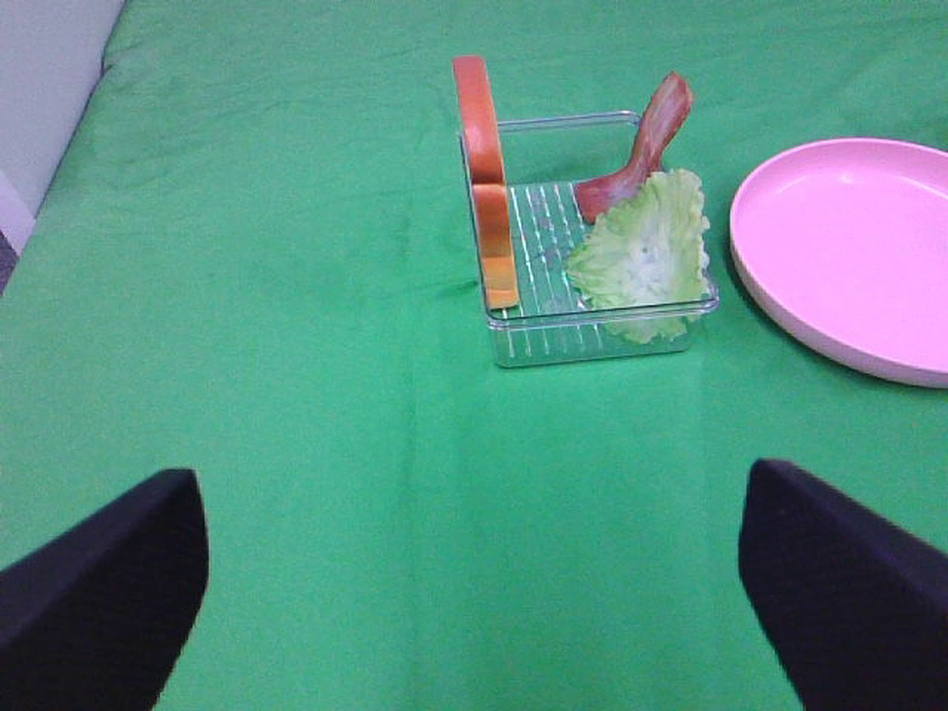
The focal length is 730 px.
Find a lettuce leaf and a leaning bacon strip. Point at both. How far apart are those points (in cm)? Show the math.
Lettuce leaf: at (645, 256), depth ≈ 47.7 cm
Leaning bacon strip: at (645, 148), depth ≈ 50.2 cm
Gap in the image plane ≈ 7.6 cm
Depth gap = 50.2 − 47.7 = 2.5 cm
Straight-line distance = √(gap in the image plane² + depth gap²) = √(7.6² + 2.5²) = 8.0 cm
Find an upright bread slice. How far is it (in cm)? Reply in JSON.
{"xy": [482, 178], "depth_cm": 39.7}
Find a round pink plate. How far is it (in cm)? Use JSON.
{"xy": [845, 245], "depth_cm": 49.1}
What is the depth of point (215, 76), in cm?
65.9
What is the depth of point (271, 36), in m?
0.704
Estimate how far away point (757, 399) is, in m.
0.423
